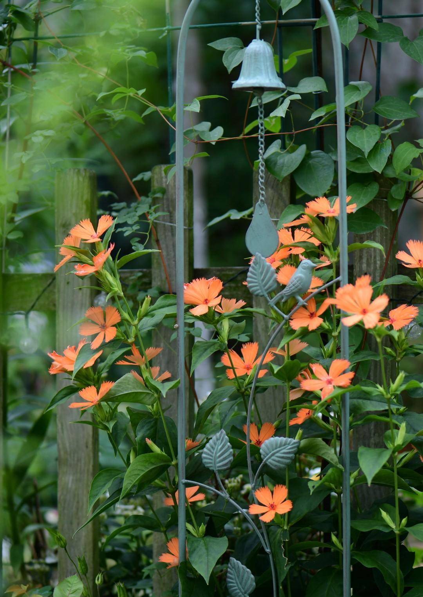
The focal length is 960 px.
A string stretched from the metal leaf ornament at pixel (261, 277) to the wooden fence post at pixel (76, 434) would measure 51.6 centimeters.
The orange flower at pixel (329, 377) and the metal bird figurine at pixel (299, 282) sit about 10.5 centimeters from each other.
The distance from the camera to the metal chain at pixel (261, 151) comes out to 105.6 centimeters.
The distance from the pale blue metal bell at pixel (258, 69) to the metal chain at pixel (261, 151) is 8.8 centimeters.
